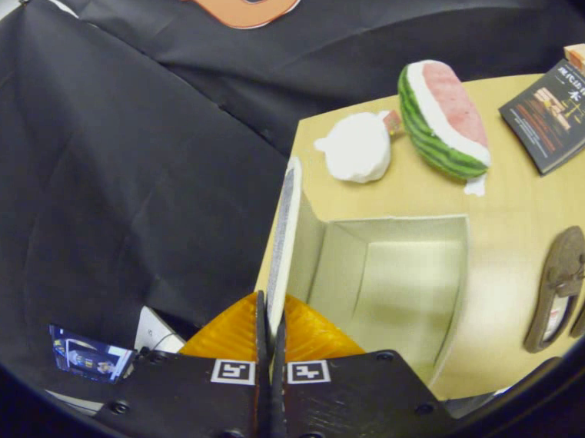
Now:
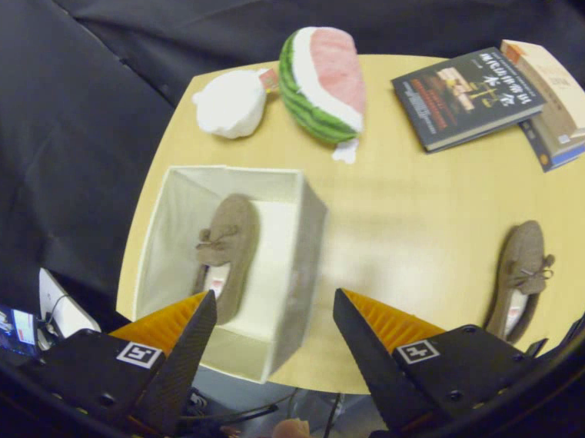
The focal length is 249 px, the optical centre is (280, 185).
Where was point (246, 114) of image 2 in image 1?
[380, 159]
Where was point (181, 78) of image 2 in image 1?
[283, 122]
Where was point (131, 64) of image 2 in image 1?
[229, 111]
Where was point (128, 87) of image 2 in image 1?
[230, 134]
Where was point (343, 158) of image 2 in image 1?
[474, 192]
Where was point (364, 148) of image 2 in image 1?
[490, 179]
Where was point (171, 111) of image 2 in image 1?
[284, 157]
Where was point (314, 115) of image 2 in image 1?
[450, 156]
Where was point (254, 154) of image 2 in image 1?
[389, 197]
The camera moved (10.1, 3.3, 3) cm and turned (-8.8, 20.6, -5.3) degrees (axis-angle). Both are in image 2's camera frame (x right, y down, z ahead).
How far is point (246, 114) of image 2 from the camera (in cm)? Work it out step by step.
In image 1: (380, 159)
Lens distortion: too large to triangulate
Depth ~ 44.3 cm
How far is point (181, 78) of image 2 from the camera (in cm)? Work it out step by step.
In image 1: (283, 122)
Lens distortion: too large to triangulate
Depth ~ 80.8 cm
